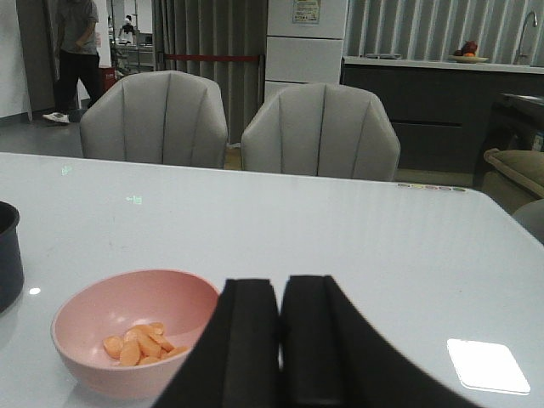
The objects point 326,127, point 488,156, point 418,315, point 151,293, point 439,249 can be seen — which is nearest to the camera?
point 151,293

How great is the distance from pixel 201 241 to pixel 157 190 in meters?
0.231

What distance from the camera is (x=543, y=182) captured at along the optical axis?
4.248ft

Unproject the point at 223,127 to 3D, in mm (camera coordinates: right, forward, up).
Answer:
(-146, 1314, 211)

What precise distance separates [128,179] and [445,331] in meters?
0.639

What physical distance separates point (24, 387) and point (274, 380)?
13.92 inches

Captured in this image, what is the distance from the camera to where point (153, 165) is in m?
0.943

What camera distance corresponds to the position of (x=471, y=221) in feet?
2.371

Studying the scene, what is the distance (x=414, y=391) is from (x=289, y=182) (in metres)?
0.811

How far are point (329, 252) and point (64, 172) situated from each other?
1.947ft

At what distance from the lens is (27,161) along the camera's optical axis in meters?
0.926

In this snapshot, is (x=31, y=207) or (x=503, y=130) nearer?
(x=31, y=207)

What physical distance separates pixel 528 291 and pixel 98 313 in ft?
1.626

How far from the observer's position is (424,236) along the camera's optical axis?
65.5 centimetres

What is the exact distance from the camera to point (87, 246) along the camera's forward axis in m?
0.574

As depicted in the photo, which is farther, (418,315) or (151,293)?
(418,315)

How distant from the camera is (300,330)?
0.094 m

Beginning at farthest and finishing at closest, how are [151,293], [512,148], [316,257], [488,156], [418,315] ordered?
[512,148] → [488,156] → [316,257] → [418,315] → [151,293]

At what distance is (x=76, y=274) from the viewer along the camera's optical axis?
502mm

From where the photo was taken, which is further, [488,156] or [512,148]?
[512,148]

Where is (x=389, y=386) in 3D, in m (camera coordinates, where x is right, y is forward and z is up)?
(0.020, 0.070, -0.032)

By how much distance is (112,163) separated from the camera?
0.943m

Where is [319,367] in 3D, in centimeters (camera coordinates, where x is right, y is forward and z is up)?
(1.0, 8.3, -3.4)
